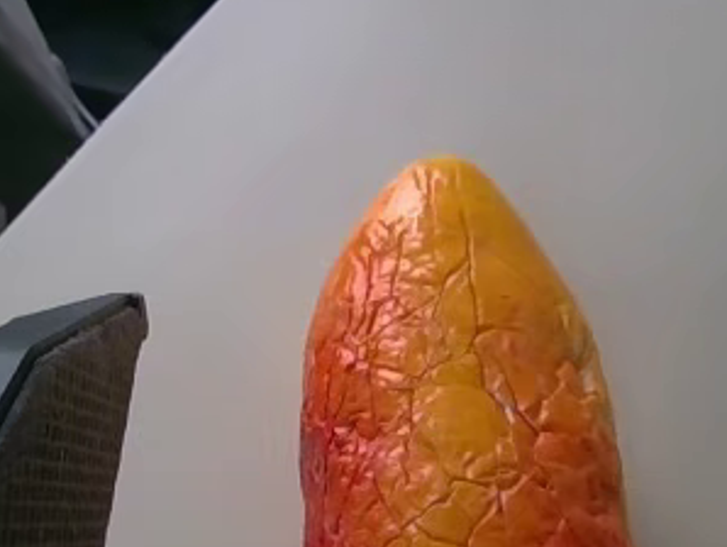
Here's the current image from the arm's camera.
1. distance camera the mango seen at [469, 526]
Use metres. Just the number.
0.12
2. Can you tell me whether the point at [379, 457] or the point at [145, 326] is closer to the camera?
point at [145, 326]
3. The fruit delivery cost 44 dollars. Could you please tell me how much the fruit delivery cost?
44 dollars
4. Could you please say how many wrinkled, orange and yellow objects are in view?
One
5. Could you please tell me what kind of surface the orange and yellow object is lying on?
A plain, pale white or grey surface
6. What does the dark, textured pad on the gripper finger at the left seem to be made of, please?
It looks like rubber
